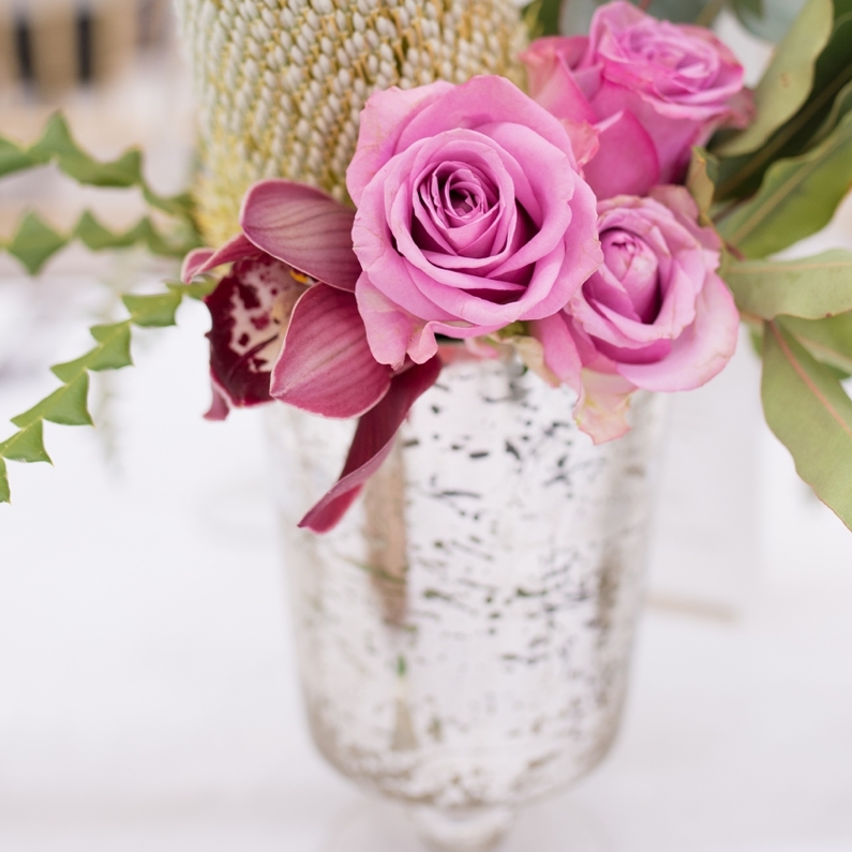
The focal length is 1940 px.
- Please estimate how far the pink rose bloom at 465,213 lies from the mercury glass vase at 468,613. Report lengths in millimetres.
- Approx. 125 millimetres
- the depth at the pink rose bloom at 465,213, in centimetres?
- Approx. 43.8 centimetres
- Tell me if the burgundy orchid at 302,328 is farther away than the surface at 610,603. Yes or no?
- No
